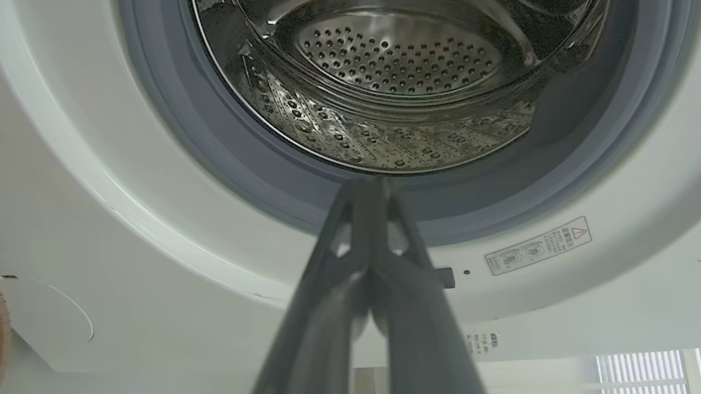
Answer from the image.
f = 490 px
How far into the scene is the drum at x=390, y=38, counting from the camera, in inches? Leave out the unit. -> 27.8
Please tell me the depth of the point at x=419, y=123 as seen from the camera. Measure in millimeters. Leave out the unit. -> 744
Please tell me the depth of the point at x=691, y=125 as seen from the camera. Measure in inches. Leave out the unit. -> 11.8
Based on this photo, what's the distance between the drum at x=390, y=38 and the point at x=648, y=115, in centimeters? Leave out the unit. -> 46.4
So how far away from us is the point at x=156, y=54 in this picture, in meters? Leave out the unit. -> 0.330
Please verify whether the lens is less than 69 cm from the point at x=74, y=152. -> Yes.
